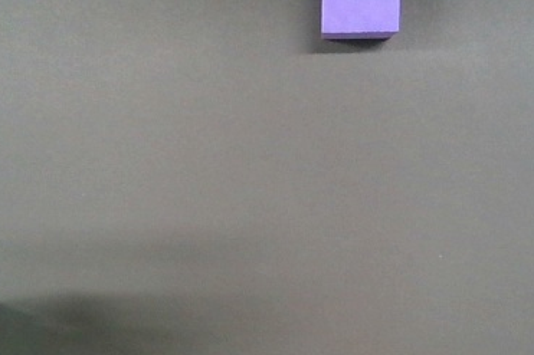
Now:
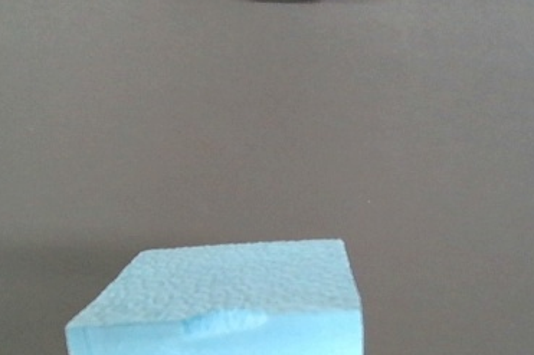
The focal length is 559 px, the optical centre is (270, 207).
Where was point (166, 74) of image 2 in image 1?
[221, 132]
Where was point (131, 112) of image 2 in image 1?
[186, 173]
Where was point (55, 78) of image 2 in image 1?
[106, 141]
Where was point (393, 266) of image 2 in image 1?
[469, 322]
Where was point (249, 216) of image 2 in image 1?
[314, 275]
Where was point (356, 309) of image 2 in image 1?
moved
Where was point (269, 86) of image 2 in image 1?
[331, 140]
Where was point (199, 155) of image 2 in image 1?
[259, 215]
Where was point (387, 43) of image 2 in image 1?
[455, 90]
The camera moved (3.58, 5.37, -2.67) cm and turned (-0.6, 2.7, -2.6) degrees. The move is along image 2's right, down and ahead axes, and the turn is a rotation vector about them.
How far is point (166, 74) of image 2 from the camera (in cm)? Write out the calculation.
Match in image 1: (221, 132)
Lens distortion: small
Corrected for the turn = (221, 132) rotated by (0.6, -2.7, 2.6) degrees = (198, 123)
Disparity in y = 123 - 74 = 49 px
Pixels from centre = 123 - 207 = -84 px
Depth = (focal length * move down - pixels from centre * move ahead) / disparity = (559 * 5.37 - (-84) * (-2.67)) / 49 = (3001.83 - 224.28) / 49 = 2777.55 / 49 = 56.7 cm
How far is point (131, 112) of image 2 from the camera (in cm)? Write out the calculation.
Match in image 1: (186, 173)
Lens distortion: small
Corrected for the turn = (186, 173) rotated by (0.6, -2.7, 2.6) degrees = (161, 162)
Disparity in y = 162 - 112 = 50 px
Pixels from centre = 162 - 207 = -45 px
Depth = (focal length * move down - pixels from centre * move ahead) / disparity = (559 * 5.37 - (-45) * (-2.67)) / 50 = (3001.83 - 120.15) / 50 = 2881.68 / 50 = 57.6 cm
